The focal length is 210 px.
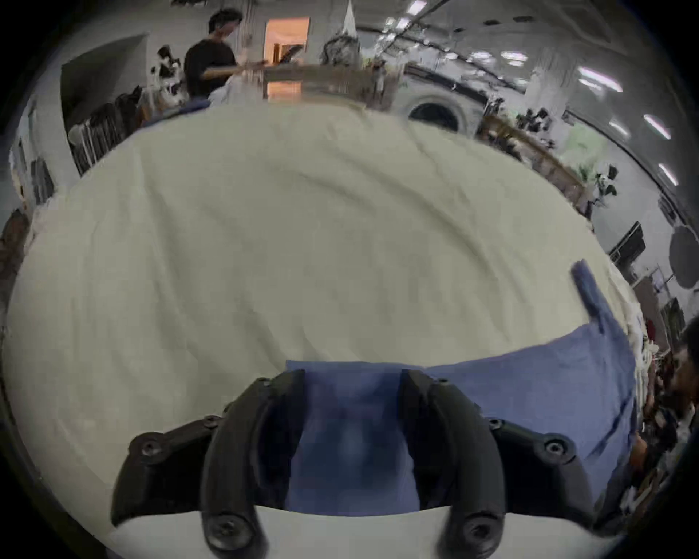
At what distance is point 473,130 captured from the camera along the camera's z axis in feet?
3.203

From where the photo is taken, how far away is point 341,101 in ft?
3.927

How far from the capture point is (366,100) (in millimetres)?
1130

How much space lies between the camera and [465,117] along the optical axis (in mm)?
916

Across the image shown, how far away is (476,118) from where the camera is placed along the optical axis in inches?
35.28

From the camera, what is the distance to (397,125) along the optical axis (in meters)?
0.460

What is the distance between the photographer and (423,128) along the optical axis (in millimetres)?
505

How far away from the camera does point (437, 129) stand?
551mm

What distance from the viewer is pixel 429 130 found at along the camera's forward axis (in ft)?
1.643
